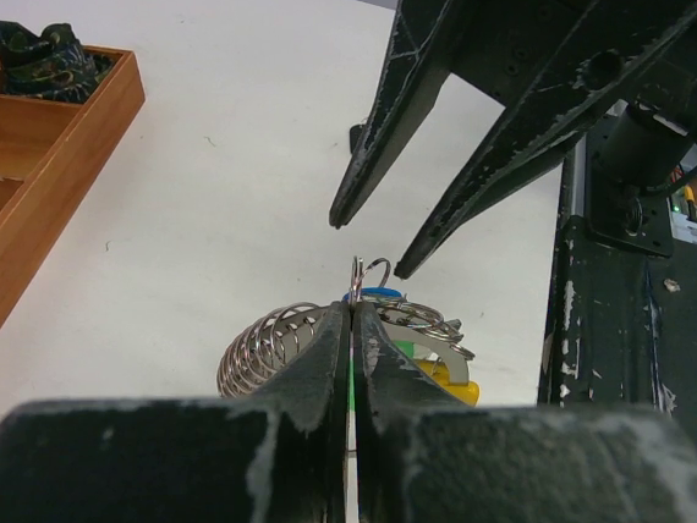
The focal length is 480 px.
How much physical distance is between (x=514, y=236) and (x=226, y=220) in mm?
227

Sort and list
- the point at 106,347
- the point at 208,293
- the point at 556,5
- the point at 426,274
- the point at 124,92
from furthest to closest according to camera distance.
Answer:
the point at 124,92 > the point at 426,274 > the point at 208,293 > the point at 106,347 > the point at 556,5

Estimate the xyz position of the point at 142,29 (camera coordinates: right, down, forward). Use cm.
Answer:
(-23.5, -26.4, 53.9)

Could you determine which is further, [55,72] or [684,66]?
[55,72]

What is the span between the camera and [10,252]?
0.949ft

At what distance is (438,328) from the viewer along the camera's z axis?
167 millimetres

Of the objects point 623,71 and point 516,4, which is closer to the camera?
point 623,71

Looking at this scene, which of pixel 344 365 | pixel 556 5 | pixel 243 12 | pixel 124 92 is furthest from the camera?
pixel 243 12

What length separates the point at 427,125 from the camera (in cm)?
47.2

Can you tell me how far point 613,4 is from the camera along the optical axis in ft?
0.337

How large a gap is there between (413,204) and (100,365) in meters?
0.253

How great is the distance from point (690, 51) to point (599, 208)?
129 mm

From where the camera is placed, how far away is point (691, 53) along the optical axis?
31.9 cm

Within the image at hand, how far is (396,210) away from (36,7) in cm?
49.8

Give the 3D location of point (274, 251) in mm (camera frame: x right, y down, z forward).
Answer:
(-53, -8, 348)

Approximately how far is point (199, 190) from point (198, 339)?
137 mm

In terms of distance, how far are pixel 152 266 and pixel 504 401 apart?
24.7cm

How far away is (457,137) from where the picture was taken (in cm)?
46.3

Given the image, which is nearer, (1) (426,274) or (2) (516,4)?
(2) (516,4)

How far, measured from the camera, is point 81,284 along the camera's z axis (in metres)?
0.315

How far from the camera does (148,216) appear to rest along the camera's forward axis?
0.358 metres

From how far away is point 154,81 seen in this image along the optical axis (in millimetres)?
473

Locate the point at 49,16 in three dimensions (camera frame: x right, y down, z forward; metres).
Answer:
(-0.339, -0.278, 0.536)
